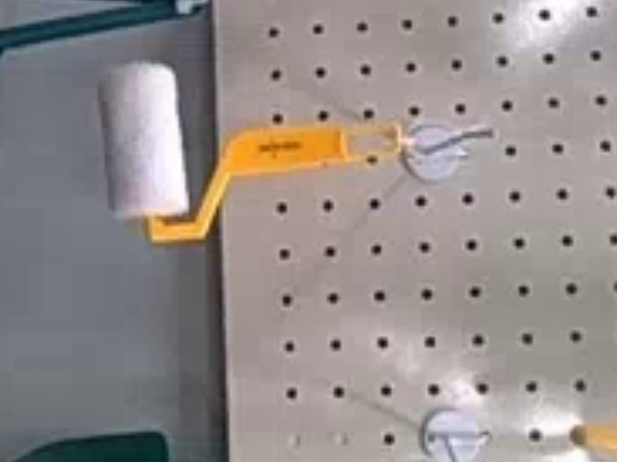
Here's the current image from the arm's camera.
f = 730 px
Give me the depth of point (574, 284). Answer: Somewhere near 47.8cm.
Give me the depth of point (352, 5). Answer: Somewhere near 48.1cm.
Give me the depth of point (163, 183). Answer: Somewhere near 37.0cm.
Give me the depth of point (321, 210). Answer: Somewhere near 47.2cm.
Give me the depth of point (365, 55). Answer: Somewhere near 47.9cm.
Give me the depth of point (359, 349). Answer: Somewhere near 46.8cm.
